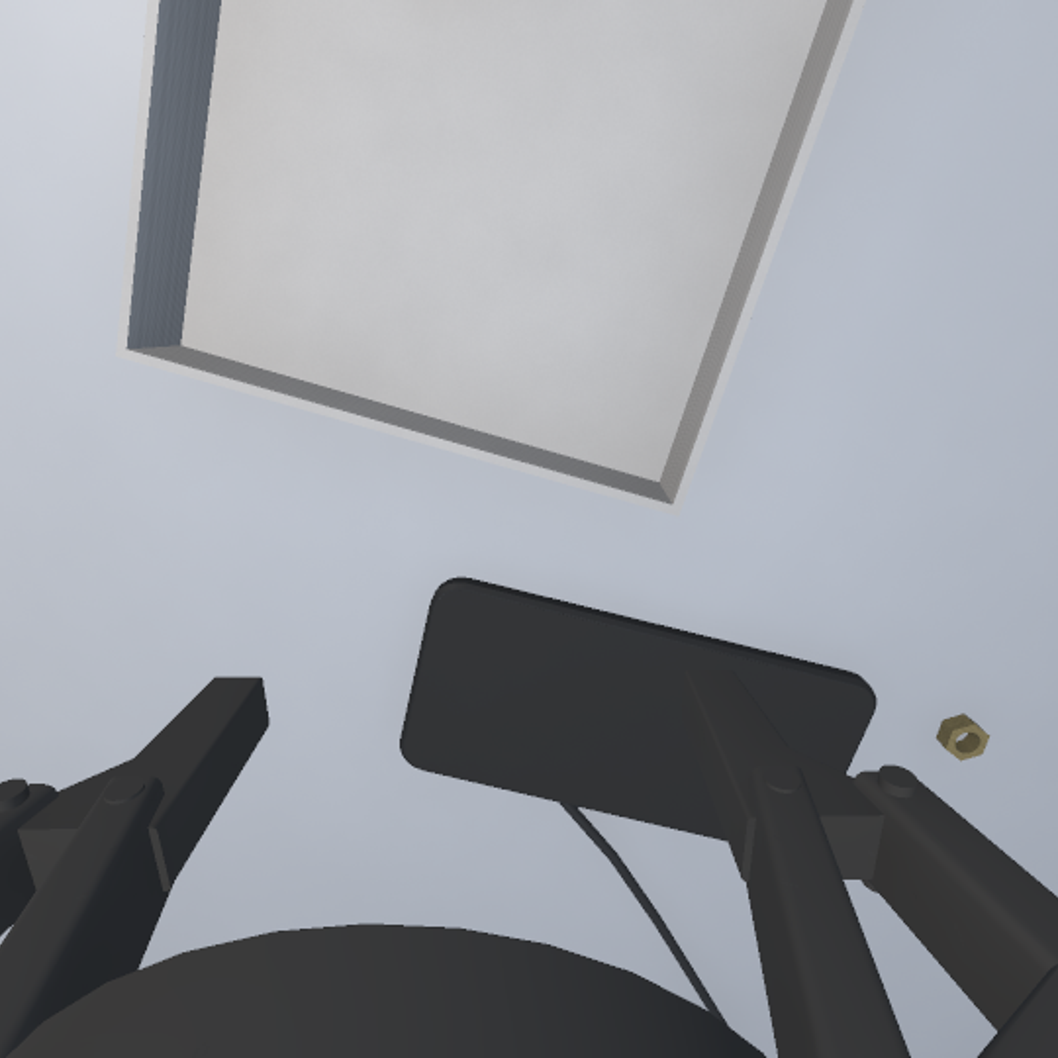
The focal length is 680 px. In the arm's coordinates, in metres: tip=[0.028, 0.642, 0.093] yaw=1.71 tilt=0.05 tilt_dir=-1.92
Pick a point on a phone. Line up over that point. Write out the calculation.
Phone: pixel (600, 704)
Going straight down, the gripper lands at: (513, 525)
Error right in the picture ≈ 0.029 m
Error up in the picture ≈ -0.062 m
Picture right, in the arm's axes = (cos(yaw), sin(yaw)) = (cos(1.71), sin(1.71)) = (-0.139, 0.990)
Picture up, in the arm's axes = (-sin(yaw), cos(yaw)) = (-0.990, -0.139)
Move = error right · picture right + error up · picture up = 0.029 · (-0.139, 0.990) + (-0.062) · (-0.990, -0.139) = (0.057, 0.037) m
New position = tip + move = (0.028, 0.642) + (0.057, 0.037) = (0.085, 0.679) m
Distance to move = √(0.057² + 0.037²) = 0.068 m
Lined up already (within 0.02 m)? 0.068 ≥ 0.02, so no
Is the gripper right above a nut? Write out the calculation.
Nut: pixel (966, 743)
Going straight down, the gripper lands at: (513, 525)
Error right in the picture ≈ 0.156 m
Error up in the picture ≈ -0.079 m
Picture right, in the arm's axes = (cos(yaw), sin(yaw)) = (cos(1.71), sin(1.71)) = (-0.139, 0.990)
Picture up, in the arm's axes = (-sin(yaw), cos(yaw)) = (-0.990, -0.139)
Move = error right · picture right + error up · picture up = 0.156 · (-0.139, 0.990) + (-0.079) · (-0.990, -0.139) = (0.057, 0.165) m
New position = tip + move = (0.028, 0.642) + (0.057, 0.165) = (0.085, 0.807) m
Distance to move = √(0.057² + 0.165²) = 0.175 m
Lined up (within 0.02 m)? 0.175 ≥ 0.02, so no
